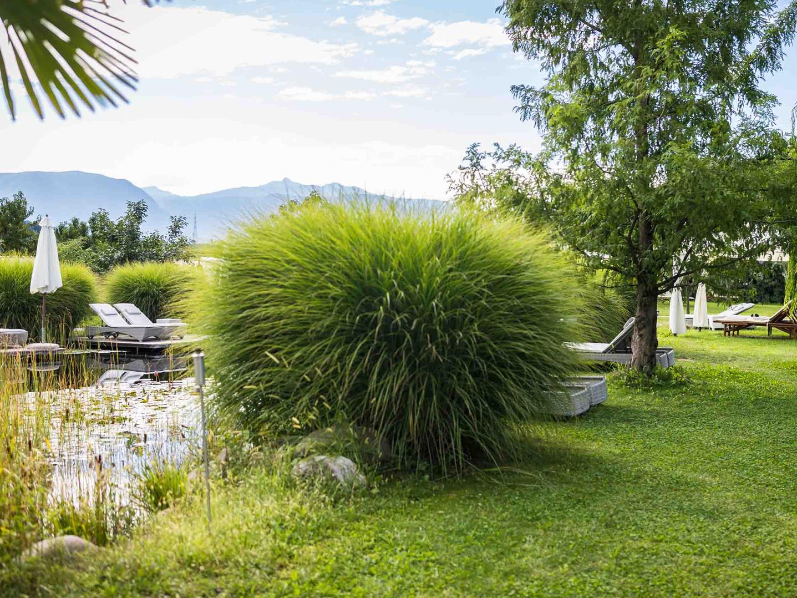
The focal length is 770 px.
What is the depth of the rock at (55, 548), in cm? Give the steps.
Opposite edges: (22, 554), (96, 547)
Actual size ≈ 32.0 cm
Size in pixels = sqrt((96 - 22)^2 + (554 - 547)^2) = 74 px
Distance from the camera = focal length * actual size / size in pixels = 770 * 32.0 / 74 = 333.0 cm
